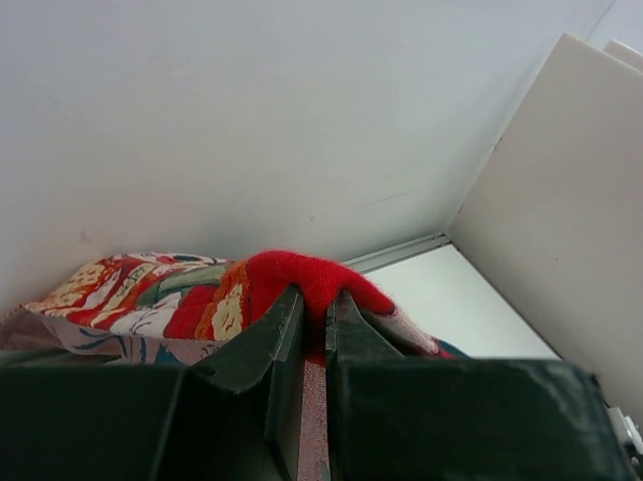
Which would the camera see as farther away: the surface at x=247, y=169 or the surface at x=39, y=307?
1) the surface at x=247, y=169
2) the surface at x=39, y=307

1

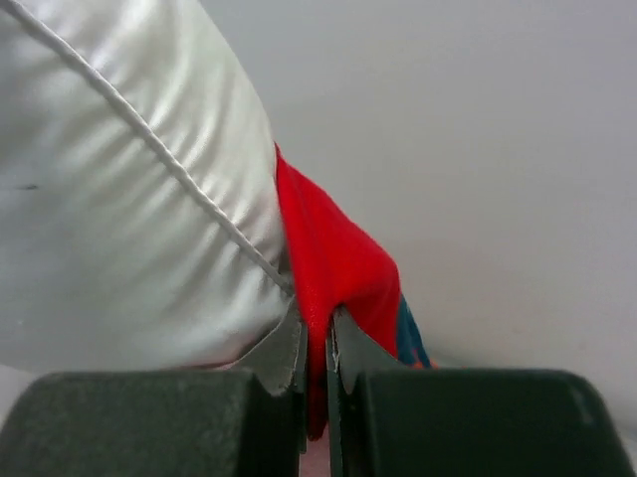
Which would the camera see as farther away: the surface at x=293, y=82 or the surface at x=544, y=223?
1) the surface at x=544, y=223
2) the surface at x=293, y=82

2

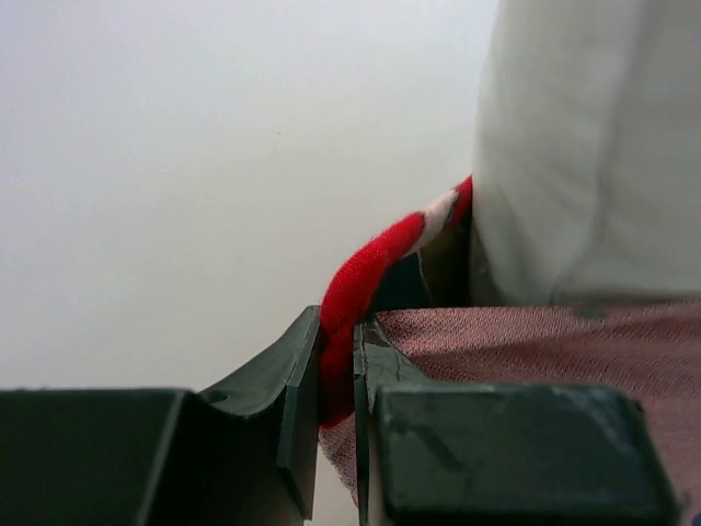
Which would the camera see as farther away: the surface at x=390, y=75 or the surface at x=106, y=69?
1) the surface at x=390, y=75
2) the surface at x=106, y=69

1

